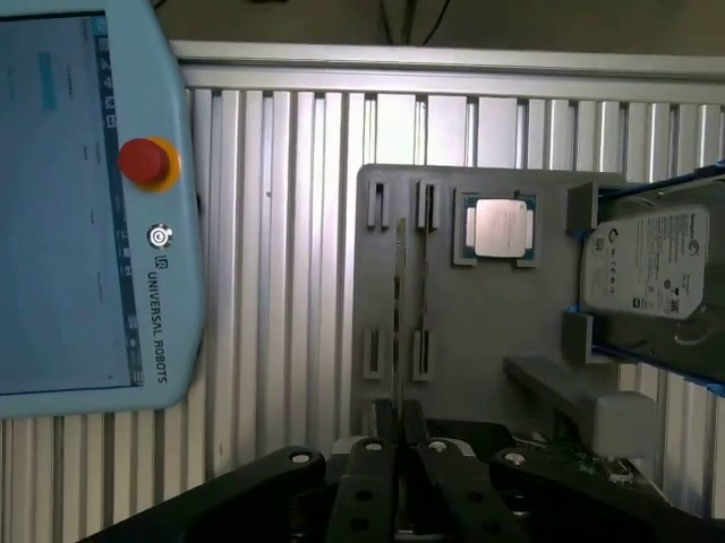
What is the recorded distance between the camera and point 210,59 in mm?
344

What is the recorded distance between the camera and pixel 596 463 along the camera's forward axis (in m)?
0.287

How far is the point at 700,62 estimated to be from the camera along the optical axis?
1.149ft

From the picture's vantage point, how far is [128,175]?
0.289 meters

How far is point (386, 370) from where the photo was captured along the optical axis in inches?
13.72

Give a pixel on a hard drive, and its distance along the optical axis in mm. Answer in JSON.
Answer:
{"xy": [646, 266], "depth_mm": 270}

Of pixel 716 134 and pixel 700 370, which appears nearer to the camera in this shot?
pixel 700 370

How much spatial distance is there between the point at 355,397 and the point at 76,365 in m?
0.208

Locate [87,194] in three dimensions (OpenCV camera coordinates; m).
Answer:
(-0.195, -0.059, 0.314)

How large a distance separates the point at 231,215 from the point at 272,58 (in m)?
0.127

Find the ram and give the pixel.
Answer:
(399,306)

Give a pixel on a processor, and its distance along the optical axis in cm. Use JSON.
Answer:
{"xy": [501, 227], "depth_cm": 33.3}

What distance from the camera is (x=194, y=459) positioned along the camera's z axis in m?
0.351

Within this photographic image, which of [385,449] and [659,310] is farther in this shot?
[659,310]

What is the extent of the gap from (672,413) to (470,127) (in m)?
0.284

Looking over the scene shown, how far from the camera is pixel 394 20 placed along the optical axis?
1171 millimetres

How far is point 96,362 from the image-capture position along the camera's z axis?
0.324m

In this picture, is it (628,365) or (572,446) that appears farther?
(628,365)

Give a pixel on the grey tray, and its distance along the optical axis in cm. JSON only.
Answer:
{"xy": [487, 328], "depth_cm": 34.8}

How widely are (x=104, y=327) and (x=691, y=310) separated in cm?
37.3

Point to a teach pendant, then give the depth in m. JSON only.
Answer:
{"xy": [79, 203], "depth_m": 0.315}

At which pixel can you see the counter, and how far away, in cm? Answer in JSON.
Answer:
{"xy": [283, 283], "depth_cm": 35.0}

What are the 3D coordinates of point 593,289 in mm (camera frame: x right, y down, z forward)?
(171, 9, 327)
